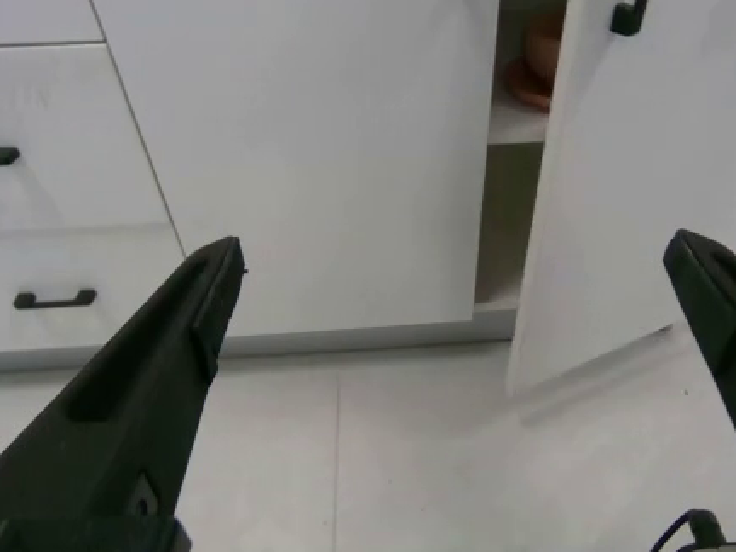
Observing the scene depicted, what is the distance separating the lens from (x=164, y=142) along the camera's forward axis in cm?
63.5

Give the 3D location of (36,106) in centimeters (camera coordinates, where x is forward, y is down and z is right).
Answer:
(61.5, -17.6, -34.2)

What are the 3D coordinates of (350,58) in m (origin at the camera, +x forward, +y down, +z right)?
(0.571, -0.220, -0.016)

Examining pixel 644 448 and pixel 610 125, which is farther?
pixel 644 448

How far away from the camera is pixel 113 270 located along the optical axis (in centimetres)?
75.2

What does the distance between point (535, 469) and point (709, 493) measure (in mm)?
231

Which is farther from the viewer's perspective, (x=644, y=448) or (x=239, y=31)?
(x=644, y=448)

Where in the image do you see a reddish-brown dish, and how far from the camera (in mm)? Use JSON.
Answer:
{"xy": [532, 58], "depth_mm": 698}

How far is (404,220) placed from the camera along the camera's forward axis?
69.5 cm

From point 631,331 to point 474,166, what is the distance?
37.2 centimetres

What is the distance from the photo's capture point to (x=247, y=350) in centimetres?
91.3

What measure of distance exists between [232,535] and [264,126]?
0.508m

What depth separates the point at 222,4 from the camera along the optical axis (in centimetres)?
54.4

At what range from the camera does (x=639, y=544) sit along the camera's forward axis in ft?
2.163

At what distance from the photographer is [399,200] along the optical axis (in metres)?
0.675

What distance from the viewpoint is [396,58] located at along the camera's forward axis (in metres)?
0.569

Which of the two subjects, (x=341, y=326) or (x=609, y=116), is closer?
(x=609, y=116)

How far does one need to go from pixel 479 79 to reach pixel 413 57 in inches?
2.92
